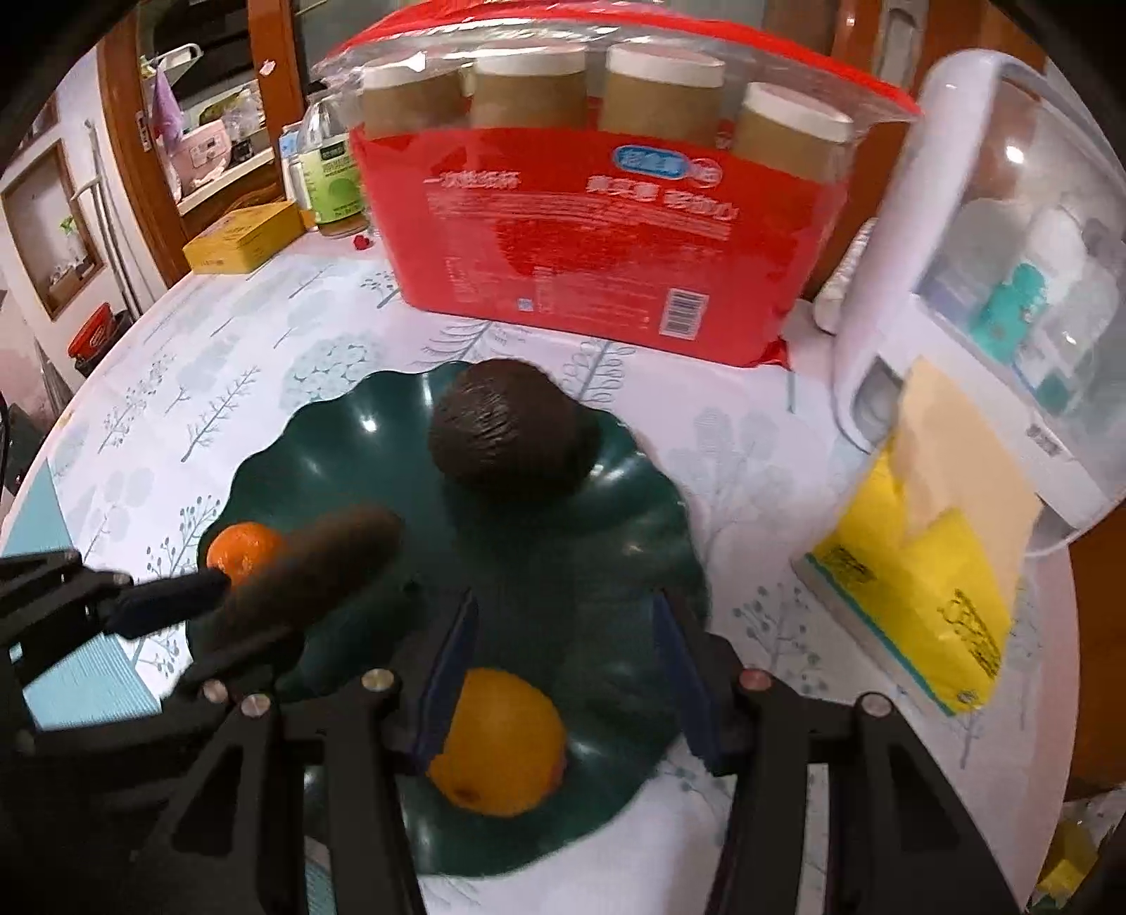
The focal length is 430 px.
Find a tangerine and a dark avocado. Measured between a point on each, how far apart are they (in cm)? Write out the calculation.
Tangerine: at (243, 550), depth ≈ 14.6 cm
Dark avocado: at (511, 433), depth ≈ 16.3 cm
Difference in the image plane ≈ 12.8 cm
Depth difference = 16.3 - 14.6 = 1.7 cm
Straight-line distance = √(difference in the image plane² + depth difference²) = √(12.8² + 1.7²) = 12.9 cm
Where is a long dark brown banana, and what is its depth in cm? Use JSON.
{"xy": [310, 564], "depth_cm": 13.5}
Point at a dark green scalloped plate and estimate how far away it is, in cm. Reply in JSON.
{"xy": [634, 507], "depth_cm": 18.9}
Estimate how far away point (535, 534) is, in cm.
19.2
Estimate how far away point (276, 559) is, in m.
0.13
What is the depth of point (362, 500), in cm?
20.1
